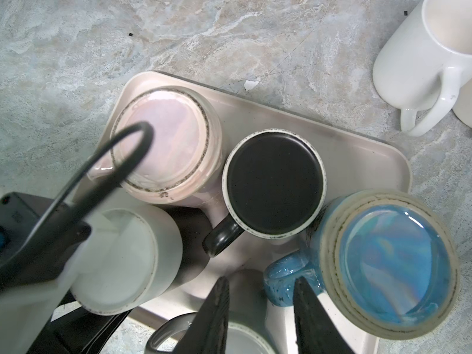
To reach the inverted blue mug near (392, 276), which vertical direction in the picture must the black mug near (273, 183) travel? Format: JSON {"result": "down"}
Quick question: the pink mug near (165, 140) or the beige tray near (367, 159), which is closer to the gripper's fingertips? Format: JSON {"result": "pink mug"}
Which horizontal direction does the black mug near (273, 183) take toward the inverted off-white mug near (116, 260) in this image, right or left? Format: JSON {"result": "left"}
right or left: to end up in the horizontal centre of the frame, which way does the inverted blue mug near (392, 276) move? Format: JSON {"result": "left"}
